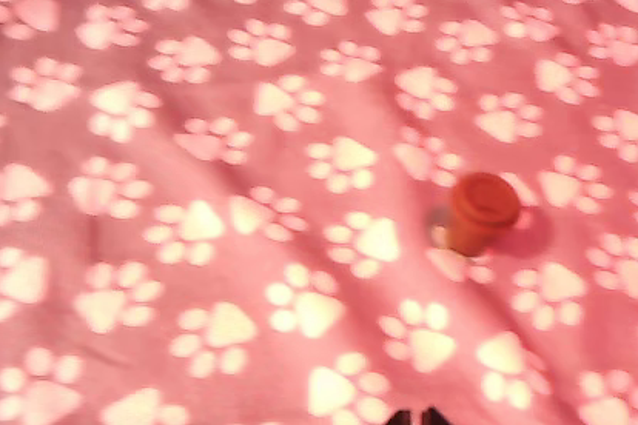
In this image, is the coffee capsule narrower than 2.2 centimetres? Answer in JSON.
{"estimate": false}
